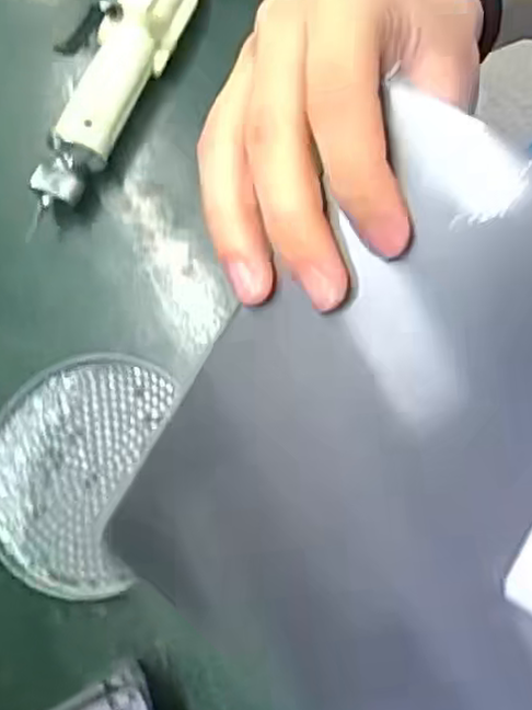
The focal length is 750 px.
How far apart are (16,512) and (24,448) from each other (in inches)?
1.21

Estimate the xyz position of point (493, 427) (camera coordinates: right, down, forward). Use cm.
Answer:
(18.0, 5.5, 59.6)

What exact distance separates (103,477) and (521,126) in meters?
0.478

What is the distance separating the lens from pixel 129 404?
0.416 metres

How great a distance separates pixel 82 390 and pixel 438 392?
0.305m

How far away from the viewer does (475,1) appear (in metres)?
0.269

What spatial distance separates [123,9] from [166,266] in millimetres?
160

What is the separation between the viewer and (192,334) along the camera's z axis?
41.9 centimetres

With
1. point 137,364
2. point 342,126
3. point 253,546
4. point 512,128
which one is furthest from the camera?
point 512,128

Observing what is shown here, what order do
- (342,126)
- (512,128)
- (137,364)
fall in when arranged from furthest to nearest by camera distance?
(512,128)
(137,364)
(342,126)

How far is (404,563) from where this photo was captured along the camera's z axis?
57.5 centimetres

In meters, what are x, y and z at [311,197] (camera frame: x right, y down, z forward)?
(0.013, -0.045, 0.210)

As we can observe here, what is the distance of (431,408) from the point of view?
0.608m

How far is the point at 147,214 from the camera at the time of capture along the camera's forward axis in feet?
1.443

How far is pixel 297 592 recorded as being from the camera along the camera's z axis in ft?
1.859

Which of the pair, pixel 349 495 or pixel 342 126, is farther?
pixel 349 495

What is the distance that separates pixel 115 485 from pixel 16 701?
101mm

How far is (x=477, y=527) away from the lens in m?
0.580

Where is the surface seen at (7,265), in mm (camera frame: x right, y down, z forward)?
(-154, -56, 462)

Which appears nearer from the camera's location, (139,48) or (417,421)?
(139,48)

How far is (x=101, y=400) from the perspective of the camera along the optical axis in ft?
1.366

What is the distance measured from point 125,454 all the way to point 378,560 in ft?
0.812

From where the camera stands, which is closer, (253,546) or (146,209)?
(146,209)
